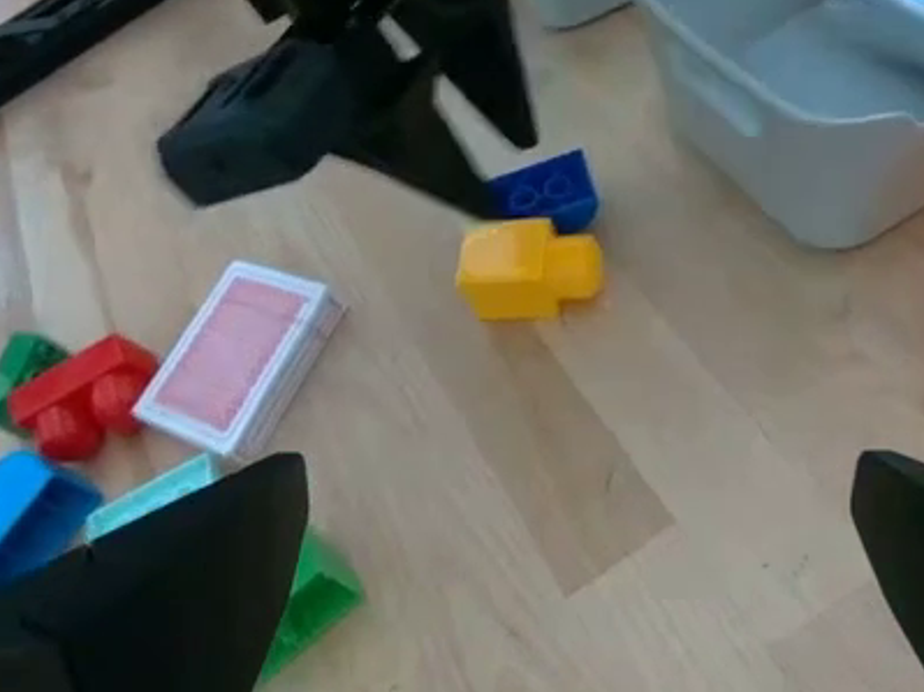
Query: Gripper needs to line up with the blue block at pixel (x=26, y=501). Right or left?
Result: left
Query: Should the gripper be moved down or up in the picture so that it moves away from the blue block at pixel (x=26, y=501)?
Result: up
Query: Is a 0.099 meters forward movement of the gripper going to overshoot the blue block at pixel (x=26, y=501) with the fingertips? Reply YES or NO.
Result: NO
